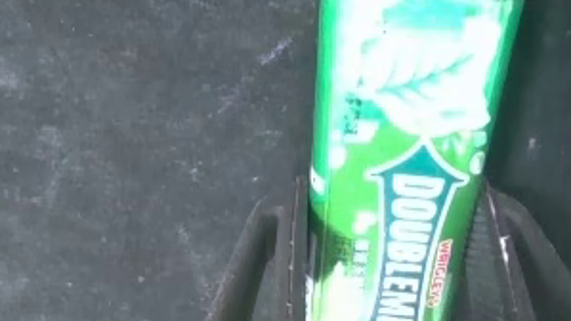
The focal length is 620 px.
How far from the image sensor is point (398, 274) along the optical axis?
4.48 inches

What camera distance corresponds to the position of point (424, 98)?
0.099 meters

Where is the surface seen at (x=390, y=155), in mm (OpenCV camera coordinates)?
(18, -1, 104)

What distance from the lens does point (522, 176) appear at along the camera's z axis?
0.118m

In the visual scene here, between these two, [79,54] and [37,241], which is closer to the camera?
[79,54]

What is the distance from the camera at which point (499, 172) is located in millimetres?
118

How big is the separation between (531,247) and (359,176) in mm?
31

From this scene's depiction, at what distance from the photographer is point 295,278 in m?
0.098

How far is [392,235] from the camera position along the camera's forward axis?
0.363 ft

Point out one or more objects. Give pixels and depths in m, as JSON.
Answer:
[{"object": "green gum pack", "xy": [405, 172], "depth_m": 0.105}]

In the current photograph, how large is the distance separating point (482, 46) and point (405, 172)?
0.024m

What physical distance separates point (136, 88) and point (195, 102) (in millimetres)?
11

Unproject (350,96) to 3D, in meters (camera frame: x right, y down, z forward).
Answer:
(0.011, -0.010, 0.101)

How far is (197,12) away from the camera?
112 mm

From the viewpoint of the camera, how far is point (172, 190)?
0.424 feet

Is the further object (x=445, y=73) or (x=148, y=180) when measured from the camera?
(x=148, y=180)

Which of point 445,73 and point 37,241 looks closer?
point 445,73

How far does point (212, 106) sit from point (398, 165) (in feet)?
0.123
